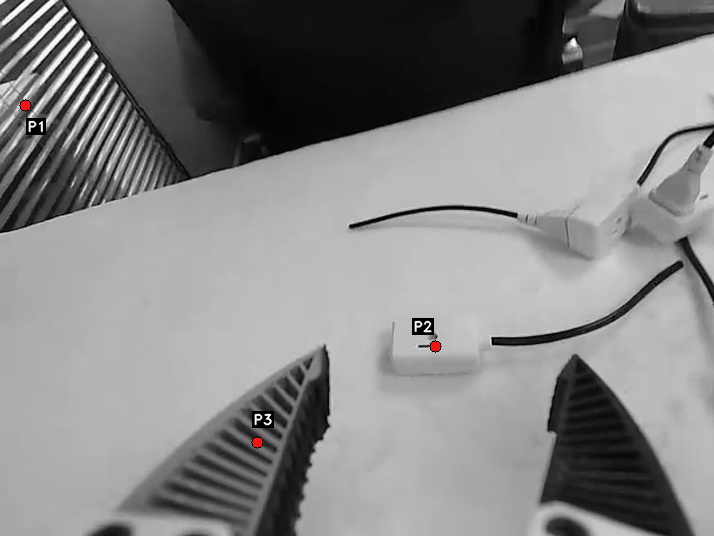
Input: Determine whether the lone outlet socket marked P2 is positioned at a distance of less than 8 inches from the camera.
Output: no
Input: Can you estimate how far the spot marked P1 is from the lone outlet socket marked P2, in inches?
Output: 28.9
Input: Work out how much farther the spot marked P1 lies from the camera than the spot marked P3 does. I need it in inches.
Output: 24.7
